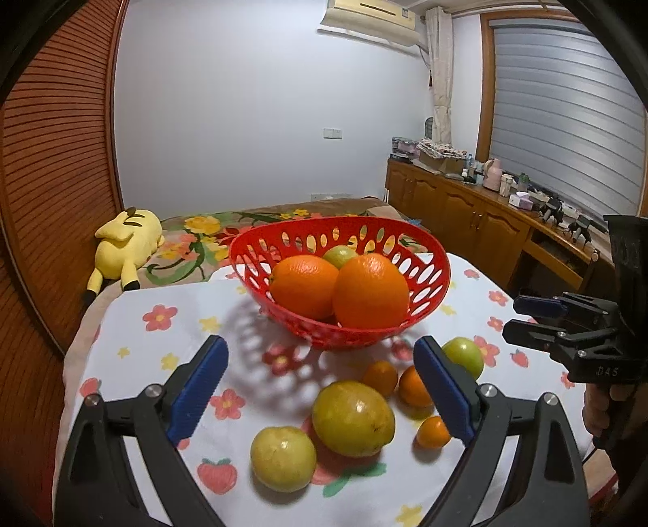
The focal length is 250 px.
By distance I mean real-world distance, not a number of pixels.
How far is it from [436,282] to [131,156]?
228.3cm

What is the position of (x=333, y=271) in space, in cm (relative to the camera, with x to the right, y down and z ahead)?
(1.3, 0.3, 28.1)

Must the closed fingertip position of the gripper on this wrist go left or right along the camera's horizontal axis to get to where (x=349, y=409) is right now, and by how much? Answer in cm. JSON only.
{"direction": "right", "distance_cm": 2.0}

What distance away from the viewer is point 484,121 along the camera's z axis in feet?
4.69

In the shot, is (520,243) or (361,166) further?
(361,166)

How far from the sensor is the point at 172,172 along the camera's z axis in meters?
1.68

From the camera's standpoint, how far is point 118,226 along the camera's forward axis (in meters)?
0.69

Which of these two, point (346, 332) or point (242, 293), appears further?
point (242, 293)

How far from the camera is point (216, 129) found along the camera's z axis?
1625 millimetres

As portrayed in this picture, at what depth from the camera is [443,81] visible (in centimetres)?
153.2

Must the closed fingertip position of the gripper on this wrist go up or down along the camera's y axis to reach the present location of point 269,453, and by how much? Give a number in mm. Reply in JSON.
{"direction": "down", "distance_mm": 90}

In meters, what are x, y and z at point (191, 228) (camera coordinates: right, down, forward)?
(-0.668, -0.209, 1.140)

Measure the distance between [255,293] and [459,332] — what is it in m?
0.28

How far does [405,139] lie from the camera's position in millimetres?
2036

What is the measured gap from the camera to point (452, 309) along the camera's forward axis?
34.4 cm

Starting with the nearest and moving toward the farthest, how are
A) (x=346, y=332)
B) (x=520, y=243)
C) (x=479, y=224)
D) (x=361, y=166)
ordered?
(x=346, y=332), (x=520, y=243), (x=479, y=224), (x=361, y=166)

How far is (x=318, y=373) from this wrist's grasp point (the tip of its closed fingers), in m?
0.14

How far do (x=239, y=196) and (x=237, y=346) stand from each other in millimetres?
1971

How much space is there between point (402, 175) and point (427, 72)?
124.9cm

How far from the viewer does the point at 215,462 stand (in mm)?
149

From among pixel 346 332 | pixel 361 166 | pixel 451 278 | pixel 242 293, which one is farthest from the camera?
pixel 361 166

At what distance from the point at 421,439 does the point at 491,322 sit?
242 millimetres

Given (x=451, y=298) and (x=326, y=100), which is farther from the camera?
(x=326, y=100)

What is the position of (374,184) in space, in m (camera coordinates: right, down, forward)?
(0.526, -0.842, 2.348)

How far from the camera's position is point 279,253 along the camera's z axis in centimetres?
34.7

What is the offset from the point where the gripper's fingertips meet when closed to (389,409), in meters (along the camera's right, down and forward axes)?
(0.052, 0.073, 0.034)

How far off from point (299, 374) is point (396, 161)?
7.501ft
